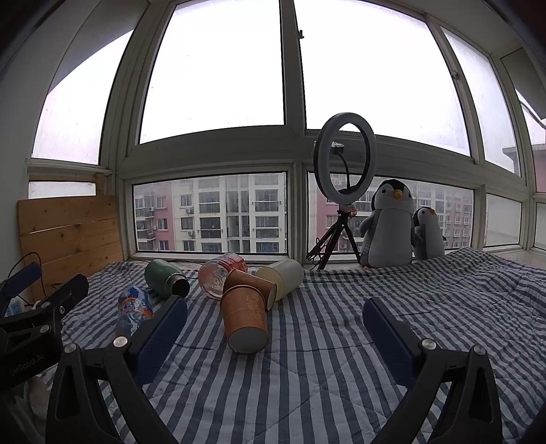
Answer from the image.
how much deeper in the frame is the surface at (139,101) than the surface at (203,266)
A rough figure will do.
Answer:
I'd say 20 centimetres.
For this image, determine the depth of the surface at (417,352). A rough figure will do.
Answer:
Estimated at 6 centimetres.
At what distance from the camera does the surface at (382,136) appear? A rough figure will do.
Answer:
About 64 centimetres.
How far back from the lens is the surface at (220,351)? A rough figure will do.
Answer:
Its depth is about 25 centimetres.
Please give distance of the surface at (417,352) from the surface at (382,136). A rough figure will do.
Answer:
approx 80 centimetres
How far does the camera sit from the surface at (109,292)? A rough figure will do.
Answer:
Roughly 39 centimetres from the viewpoint.
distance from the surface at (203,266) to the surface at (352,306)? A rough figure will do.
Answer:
Looks like 31 centimetres.
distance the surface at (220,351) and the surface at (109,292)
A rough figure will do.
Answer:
That's roughly 36 centimetres.
